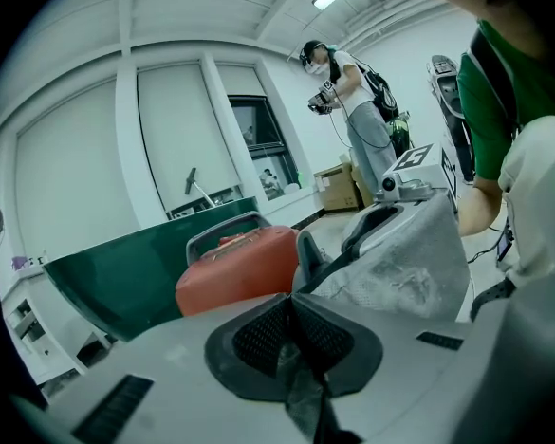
(1) How much distance separates the camera from pixel (204, 176)? (in m) Tell me briefly.
Solution: I'd estimate 1.31 metres.
(2) Estimate the distance between the camera and pixel (217, 142). (in m) Tell me briefly.
Solution: I'd estimate 1.37 metres.
(3) distance from camera to pixel (189, 301)? (in m) Tell me briefly.
Solution: Pixel (189, 301) sits about 0.12 metres away.
